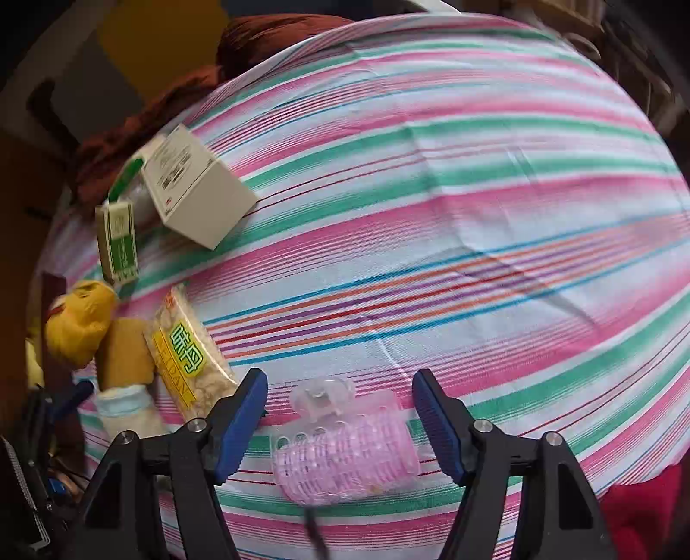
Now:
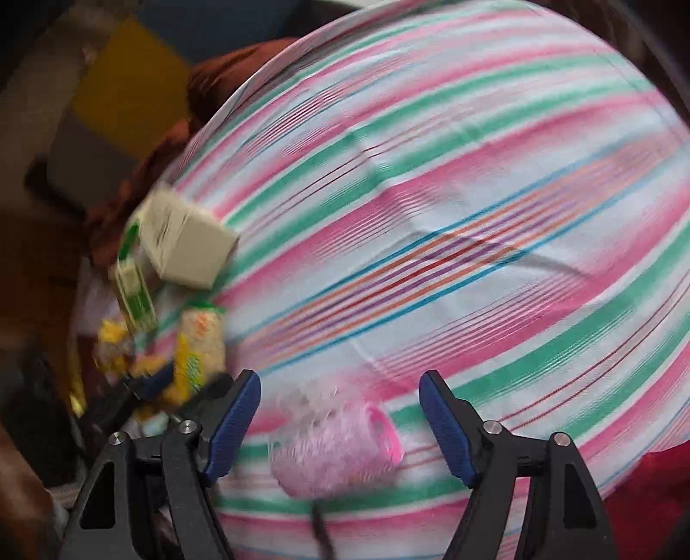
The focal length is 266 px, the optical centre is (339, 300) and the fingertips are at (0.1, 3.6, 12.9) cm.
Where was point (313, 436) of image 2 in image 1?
[334, 441]
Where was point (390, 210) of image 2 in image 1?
[440, 218]
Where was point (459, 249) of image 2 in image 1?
[499, 274]
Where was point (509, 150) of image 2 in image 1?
[554, 194]
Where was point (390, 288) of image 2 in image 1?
[429, 296]
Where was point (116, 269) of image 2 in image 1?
[104, 207]
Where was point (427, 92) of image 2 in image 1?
[490, 114]
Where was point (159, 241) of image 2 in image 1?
[168, 184]
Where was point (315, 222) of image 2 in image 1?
[357, 207]
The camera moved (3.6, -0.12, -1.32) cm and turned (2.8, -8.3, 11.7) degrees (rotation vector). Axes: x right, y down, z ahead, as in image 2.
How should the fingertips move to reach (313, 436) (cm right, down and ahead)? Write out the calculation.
In image 1: (334, 441)
Lens distortion: significant, but it mostly cancels in the depth
Without the rotation = (334, 441) rotated by (-2.8, 8.3, -11.7) degrees = (404, 454)
Disparity in x = 404 − 313 = 91 px
Pixels from centre = 404 − 339 = 65 px
Depth = (focal length × move right − pixels from centre × move ahead) ÷ disparity = (266 × 3.6 − 65 × (-1.32)) ÷ 91 = (957.6 − (-85.8)) ÷ 91 = 1043.4 ÷ 91 = 11.5 cm
Right of the camera ≈ -1.2 cm
Down from the camera ≈ 6.6 cm
Offset = (right, down, depth) − fingertips = (-1.2, 6.6, 11.5) − (0.1, 3.6, 12.9) = (-1.3, 3.0, -1.4) cm
Between the fingers? no
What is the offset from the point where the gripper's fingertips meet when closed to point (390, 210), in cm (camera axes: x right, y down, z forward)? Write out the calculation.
In image 1: (440, 218)
Lens distortion: small
Without the rotation = (440, 218) rotated by (-2.8, 8.3, -11.7) degrees = (466, 204)
Disparity in x = 466 − 390 = 76 px
Pixels from centre = 466 − 339 = 127 px
Depth = (focal length × move right − pixels from centre × move ahead) ÷ disparity = (266 × 3.6 − 127 × (-1.32)) ÷ 76 = (957.6 − (-167.64)) ÷ 76 = 1125.24 ÷ 76 = 14.8 cm
Right of the camera ≈ 3.0 cm
Down from the camera ≈ -5.3 cm
Offset = (right, down, depth) − fingertips = (3.0, -5.3, 14.8) − (0.1, 3.6, 12.9) = (2.9, -8.9, 1.9) cm
Between the fingers? no
